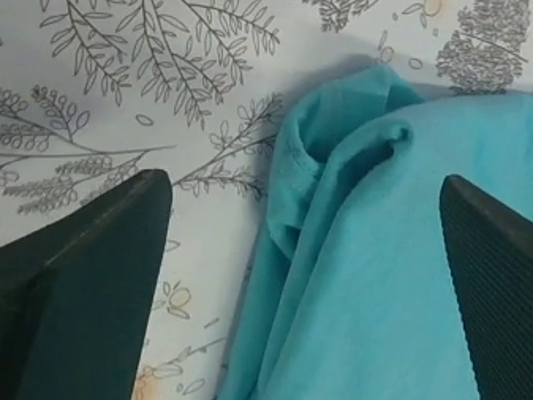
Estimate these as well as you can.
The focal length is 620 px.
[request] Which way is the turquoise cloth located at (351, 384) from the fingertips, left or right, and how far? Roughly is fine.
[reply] Right: 2cm.
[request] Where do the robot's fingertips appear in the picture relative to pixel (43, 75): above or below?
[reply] Below.
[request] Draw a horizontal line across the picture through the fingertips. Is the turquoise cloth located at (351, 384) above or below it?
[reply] Below.
